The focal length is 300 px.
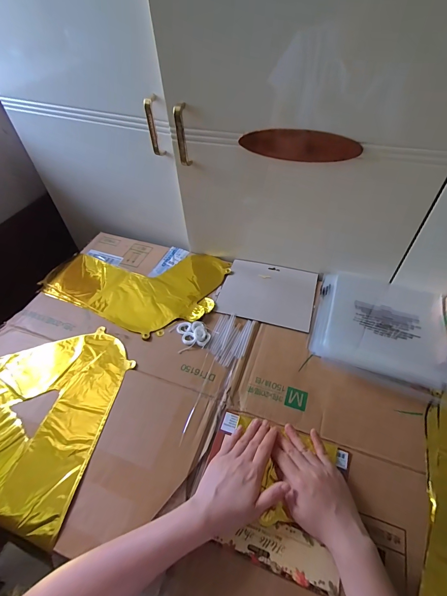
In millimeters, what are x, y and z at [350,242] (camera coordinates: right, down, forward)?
(270, -118, 646)

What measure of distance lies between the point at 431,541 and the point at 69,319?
0.689m

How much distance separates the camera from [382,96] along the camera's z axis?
38.52 inches

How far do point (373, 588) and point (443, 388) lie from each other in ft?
0.992

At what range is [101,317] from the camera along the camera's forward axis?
62.8cm

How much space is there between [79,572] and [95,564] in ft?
0.055

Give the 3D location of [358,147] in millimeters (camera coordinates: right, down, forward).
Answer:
(208, -232, 469)

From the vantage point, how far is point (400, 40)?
87.8cm

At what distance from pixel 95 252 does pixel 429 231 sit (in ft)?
2.590

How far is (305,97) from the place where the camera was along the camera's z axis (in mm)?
1003

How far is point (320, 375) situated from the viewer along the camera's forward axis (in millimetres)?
524

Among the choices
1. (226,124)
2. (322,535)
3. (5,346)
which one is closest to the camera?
(322,535)

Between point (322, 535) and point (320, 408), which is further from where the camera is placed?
point (320, 408)

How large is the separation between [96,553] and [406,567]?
37.1 centimetres

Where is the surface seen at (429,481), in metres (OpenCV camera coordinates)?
(0.285, 0.255, 0.421)

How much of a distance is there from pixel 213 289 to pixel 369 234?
1.145ft

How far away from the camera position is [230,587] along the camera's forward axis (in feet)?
1.195

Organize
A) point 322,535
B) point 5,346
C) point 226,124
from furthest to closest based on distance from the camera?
1. point 226,124
2. point 5,346
3. point 322,535

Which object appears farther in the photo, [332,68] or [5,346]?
[332,68]

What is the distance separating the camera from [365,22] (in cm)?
87.5

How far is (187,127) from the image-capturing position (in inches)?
20.66

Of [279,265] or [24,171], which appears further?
[24,171]

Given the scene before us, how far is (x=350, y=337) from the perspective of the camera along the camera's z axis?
1.837 feet
